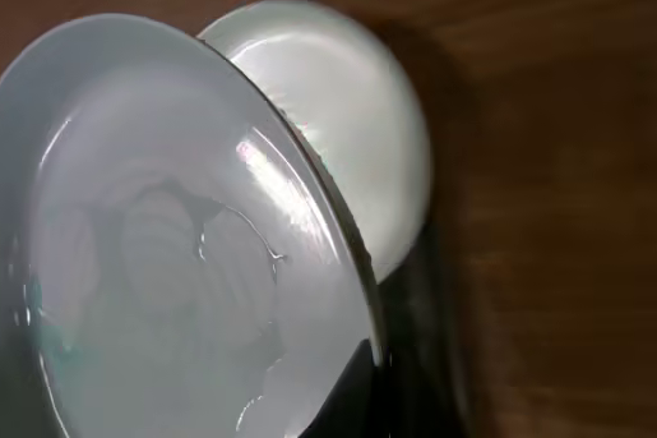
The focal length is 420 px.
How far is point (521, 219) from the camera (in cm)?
24.0
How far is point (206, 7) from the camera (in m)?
0.302
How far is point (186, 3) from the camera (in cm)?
30.7
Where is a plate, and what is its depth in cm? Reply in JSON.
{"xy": [319, 65], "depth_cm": 24.6}
